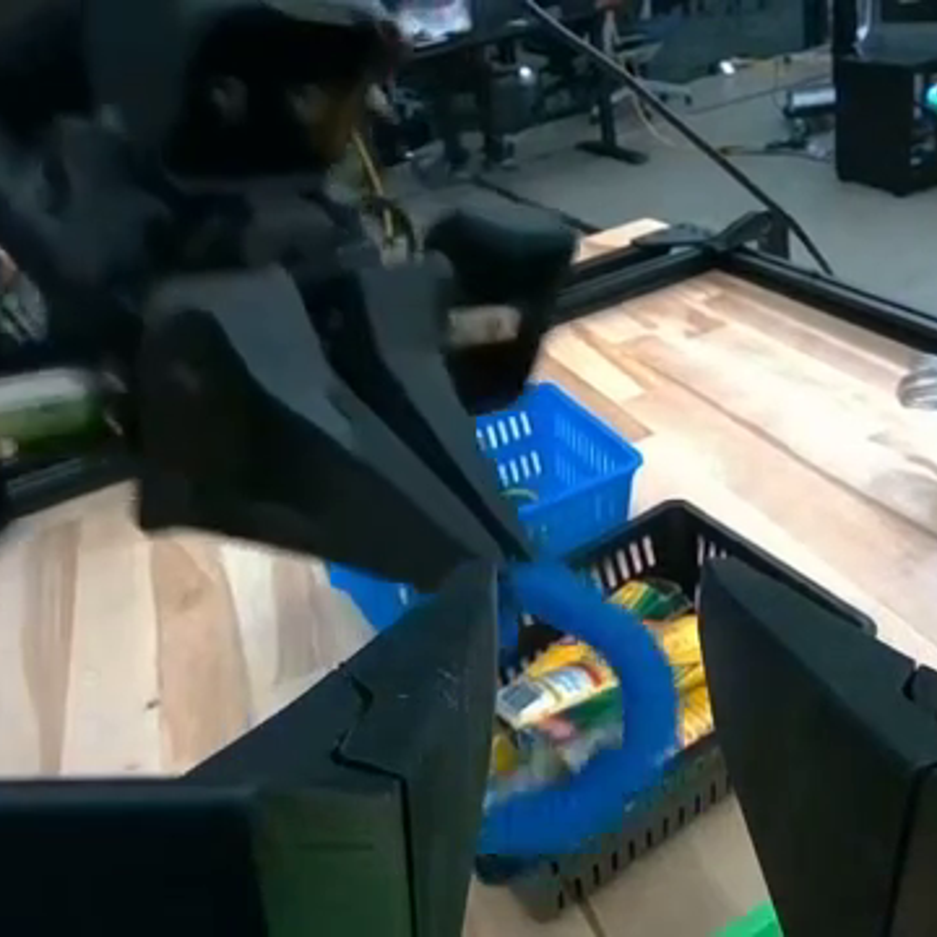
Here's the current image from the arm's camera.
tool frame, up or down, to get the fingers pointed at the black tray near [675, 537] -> down
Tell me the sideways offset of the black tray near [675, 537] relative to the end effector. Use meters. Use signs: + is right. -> 0.050
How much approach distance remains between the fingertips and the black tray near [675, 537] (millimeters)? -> 237
